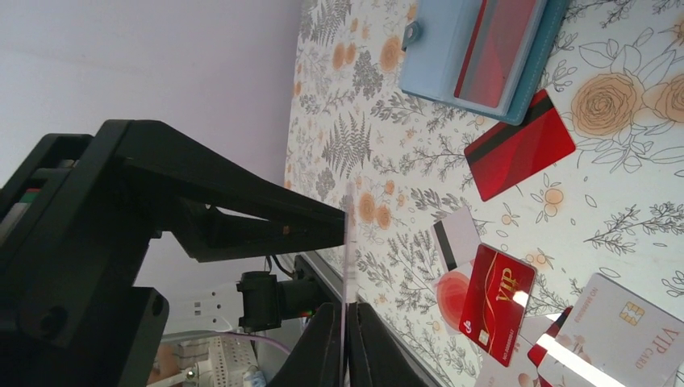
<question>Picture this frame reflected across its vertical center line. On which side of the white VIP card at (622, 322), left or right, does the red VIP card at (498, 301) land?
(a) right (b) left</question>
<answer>(a)</answer>
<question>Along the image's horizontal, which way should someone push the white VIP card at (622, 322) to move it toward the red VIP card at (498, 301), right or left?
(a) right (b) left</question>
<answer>(b)</answer>
